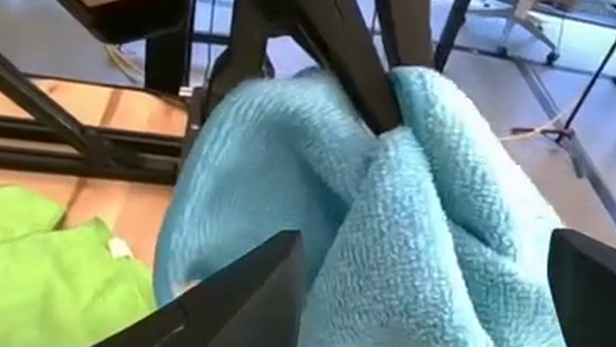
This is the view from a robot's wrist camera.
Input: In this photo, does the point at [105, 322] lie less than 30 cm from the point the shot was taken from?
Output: nope
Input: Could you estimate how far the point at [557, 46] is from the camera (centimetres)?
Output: 355.4
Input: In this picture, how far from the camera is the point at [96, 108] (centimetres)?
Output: 78.4
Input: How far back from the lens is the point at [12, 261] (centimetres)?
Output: 58.5
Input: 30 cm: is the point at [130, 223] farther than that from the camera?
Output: yep
